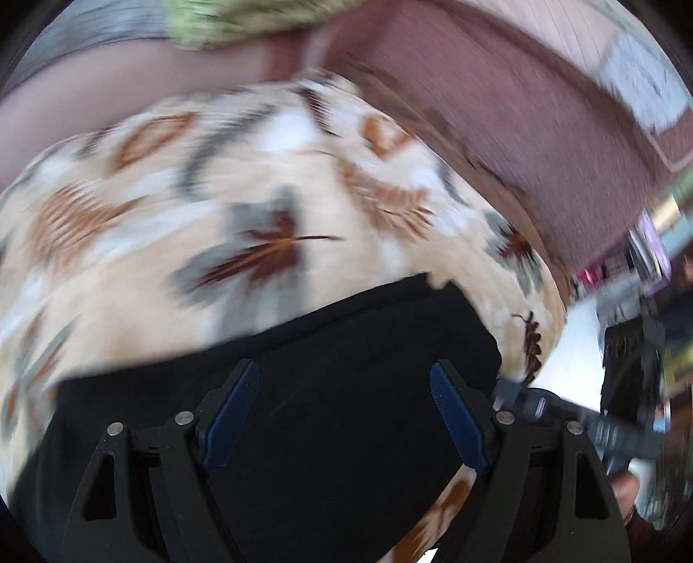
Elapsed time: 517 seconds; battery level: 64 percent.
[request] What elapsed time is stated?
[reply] The stated elapsed time is 517 seconds.
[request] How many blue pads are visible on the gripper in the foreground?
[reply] There are two blue pads visible on the gripper.
[request] What's the depth of point 330,176 in this frame, in mm?
[reply] 251
[request] Can you see whether point 322,362 or point 352,255 is farther from the camera?
[reply] point 352,255
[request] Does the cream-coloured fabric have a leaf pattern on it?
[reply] Yes, the cream-coloured fabric has a leaf pattern on it.
[request] Quick one: depth of the black pants at 312,390, in mm?
[reply] 162
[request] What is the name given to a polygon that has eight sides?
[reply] A polygon that has eight sides is called an octagon.
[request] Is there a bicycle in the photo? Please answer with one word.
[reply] No
